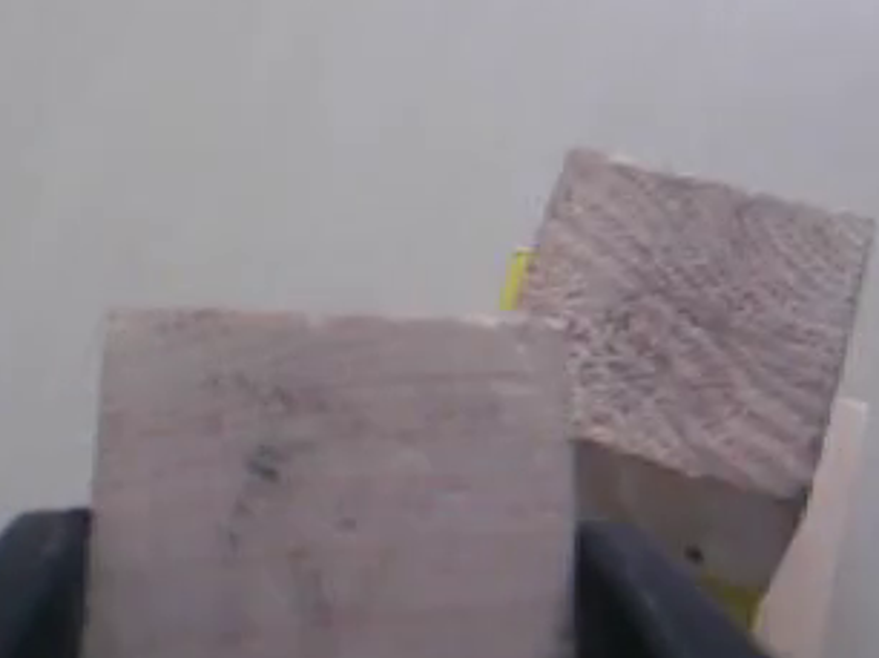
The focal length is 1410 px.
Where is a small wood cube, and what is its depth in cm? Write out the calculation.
Position in the image: (337, 510)
Edge pixels: (90, 551), (573, 561)
Apparent span = √((573 - 90)² + (561 - 551)²) = 483 px
Physical span ≈ 3.8 cm
Depth = focal length × physical span / apparent span = 1410 × 3.8 / 483 = 11.1 cm
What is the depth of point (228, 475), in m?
0.113
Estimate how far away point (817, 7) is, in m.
0.470
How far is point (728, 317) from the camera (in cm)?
21.8
